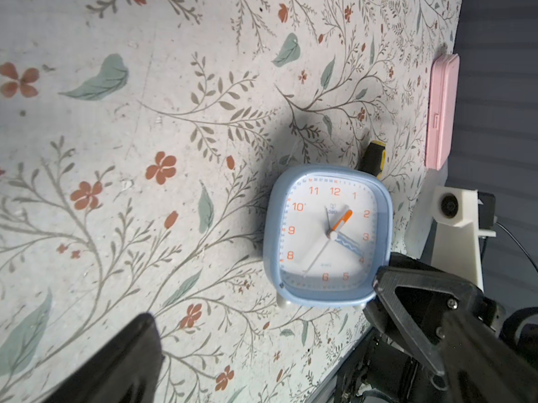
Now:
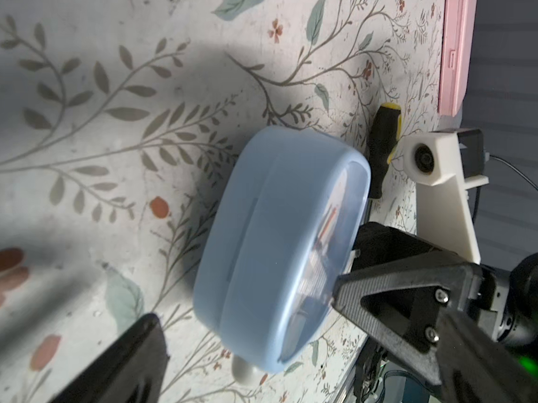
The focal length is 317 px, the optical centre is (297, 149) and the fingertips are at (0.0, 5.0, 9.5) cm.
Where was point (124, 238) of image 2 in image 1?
[212, 173]
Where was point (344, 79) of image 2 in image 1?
[343, 116]
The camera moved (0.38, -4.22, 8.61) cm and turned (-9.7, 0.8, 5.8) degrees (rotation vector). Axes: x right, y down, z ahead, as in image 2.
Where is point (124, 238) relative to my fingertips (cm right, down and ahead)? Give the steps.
Match in image 1: (212, 173)
Lens distortion: small
With the camera's turn undone = (212, 173) rotated by (9.7, -0.8, -5.8) degrees = (207, 128)
Parallax in y = 128 - 238 = -110 px
Pixels from centre = 128 - 149 = -21 px
Depth = (focal length × move down - pixels from centre × move ahead) / parallax = (317 × (-4.22) - (-21) × 8.61) / (-110) = (-1337.74 - (-180.81)) / (-110) = -1156.93 / (-110) = 10.5 cm
Right of the camera ≈ -5.7 cm
Down from the camera ≈ 2.8 cm
From the fingertips = (right, down, depth) - fingertips = (-5.7, 2.8, 10.5) - (0.0, 5.0, 9.5) = (-5.7, -2.2, 1.0) cm
Between the fingers? no
